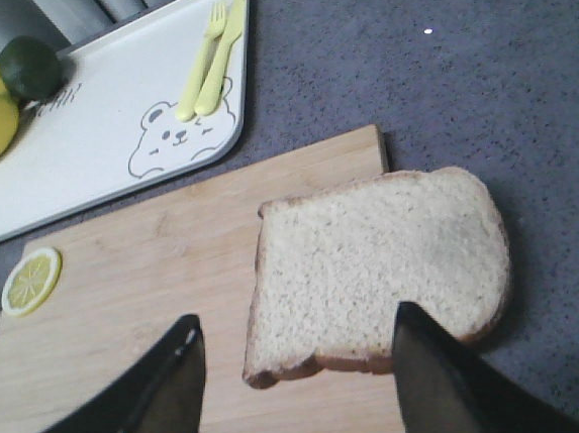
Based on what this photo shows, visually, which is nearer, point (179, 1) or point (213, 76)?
point (213, 76)

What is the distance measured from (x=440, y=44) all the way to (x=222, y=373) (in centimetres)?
27.7

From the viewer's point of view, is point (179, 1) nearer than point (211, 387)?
No

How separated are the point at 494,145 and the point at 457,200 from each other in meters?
0.068

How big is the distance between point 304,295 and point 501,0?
0.267 meters

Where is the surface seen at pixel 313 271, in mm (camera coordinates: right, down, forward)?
(13, 30, 275)

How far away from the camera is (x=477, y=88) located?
1.090 feet

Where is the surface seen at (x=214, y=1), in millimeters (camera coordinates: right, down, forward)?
(-83, -240, 556)

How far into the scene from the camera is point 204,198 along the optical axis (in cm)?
37.0

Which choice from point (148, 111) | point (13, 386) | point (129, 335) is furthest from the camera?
point (148, 111)

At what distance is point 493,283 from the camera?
0.228 metres

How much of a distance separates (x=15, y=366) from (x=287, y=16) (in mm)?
380

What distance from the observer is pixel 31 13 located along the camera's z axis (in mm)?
681

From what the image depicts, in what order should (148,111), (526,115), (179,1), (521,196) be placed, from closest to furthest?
(521,196)
(526,115)
(148,111)
(179,1)

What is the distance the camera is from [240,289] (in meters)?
0.313

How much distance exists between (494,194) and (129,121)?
363 mm

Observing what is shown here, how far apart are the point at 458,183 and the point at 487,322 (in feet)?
0.253

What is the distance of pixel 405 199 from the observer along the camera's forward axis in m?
0.272

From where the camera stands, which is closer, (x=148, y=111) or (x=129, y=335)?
(x=129, y=335)

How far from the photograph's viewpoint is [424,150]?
12.77 inches

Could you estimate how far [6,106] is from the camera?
0.578 meters

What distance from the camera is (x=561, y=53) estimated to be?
316mm

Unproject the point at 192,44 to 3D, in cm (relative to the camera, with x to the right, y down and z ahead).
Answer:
(-10.3, -18.3, 53.0)
